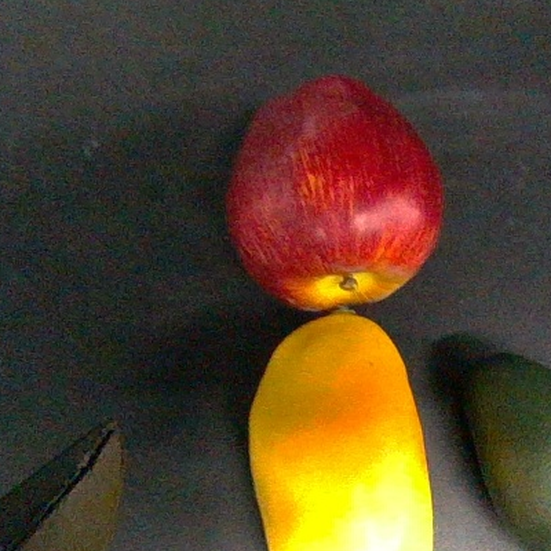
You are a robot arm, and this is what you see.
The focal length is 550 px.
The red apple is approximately 7.3 cm in width.
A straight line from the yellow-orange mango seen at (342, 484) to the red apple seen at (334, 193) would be 8.8 cm long.
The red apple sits 16.9 cm from the camera.
